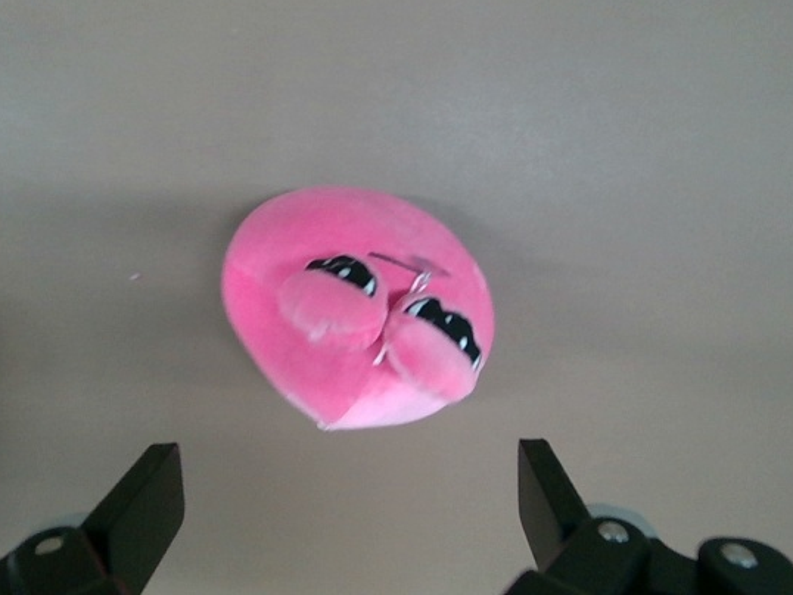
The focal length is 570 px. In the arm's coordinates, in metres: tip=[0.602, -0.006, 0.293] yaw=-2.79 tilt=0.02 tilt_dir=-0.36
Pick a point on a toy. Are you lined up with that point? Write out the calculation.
Toy: pixel (360, 307)
Going straight down, the gripper lands at: (367, 340)
Error right in the image ~ -0.004 m
Error up in the image ~ 0.016 m
Image right, in the arm's axes = (cos(yaw), sin(yaw)) = (cos(-2.79), sin(-2.79)) = (-0.939, -0.344)
Image up, in the arm's axes = (-sin(yaw), cos(yaw)) = (0.344, -0.939)
Move = error right * image right + error up * image up = -0.004 * (-0.939, -0.344) + 0.016 * (0.344, -0.939) = (0.009, -0.014) m
Goal = tip + move = (0.602, -0.006) + (0.009, -0.014) = (0.611, -0.020) m
Distance to move = sqrt(0.009**2 + (-0.014)**2) = 0.017 m
Lined up (within 0.02 m)? 0.017 < 0.02, so yes
